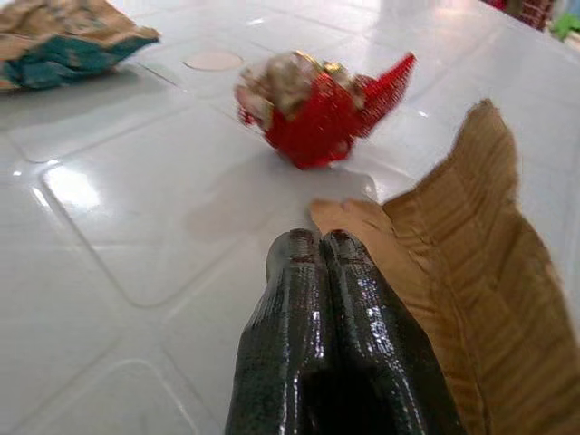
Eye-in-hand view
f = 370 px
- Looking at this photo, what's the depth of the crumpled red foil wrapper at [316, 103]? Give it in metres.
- roughly 0.164 metres
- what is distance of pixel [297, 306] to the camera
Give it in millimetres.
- roughly 65 millimetres
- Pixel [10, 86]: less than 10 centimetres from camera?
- no
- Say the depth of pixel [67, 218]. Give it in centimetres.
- roughly 15.4 centimetres
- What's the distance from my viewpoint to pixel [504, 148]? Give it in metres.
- roughly 0.120 metres
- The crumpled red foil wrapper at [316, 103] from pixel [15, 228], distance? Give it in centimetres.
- roughly 13.6 centimetres
